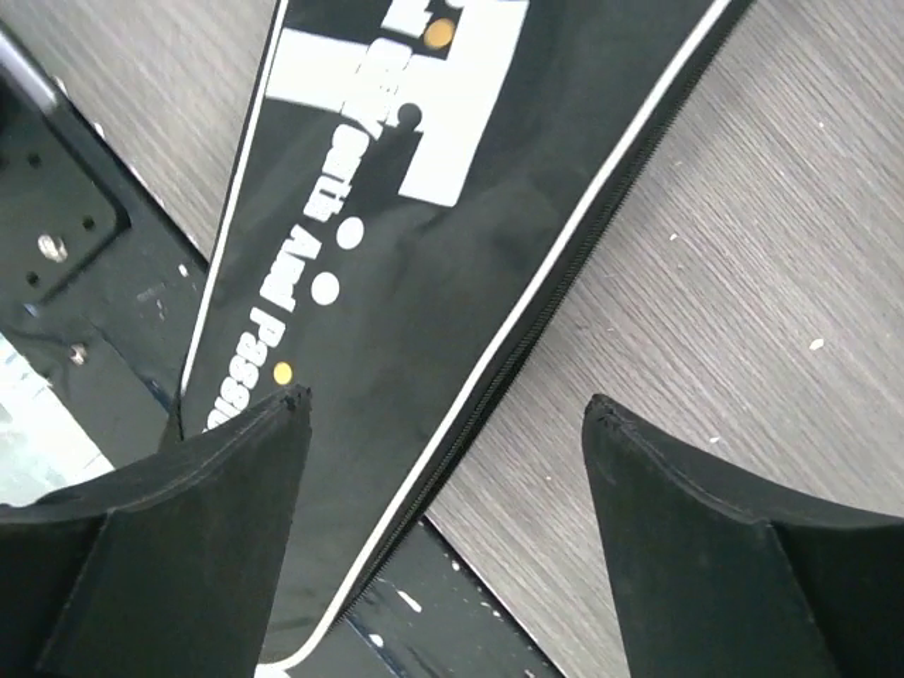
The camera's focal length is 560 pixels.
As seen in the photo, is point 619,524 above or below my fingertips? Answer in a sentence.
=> Point 619,524 appears below the fingertips in the photo.
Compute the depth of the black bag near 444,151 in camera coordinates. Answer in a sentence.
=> As far as I can tell, the black bag near 444,151 is 0.21 m from the camera.
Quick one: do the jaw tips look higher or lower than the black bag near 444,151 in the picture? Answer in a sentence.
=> In the picture, the jaw tips appear lower than the black bag near 444,151.
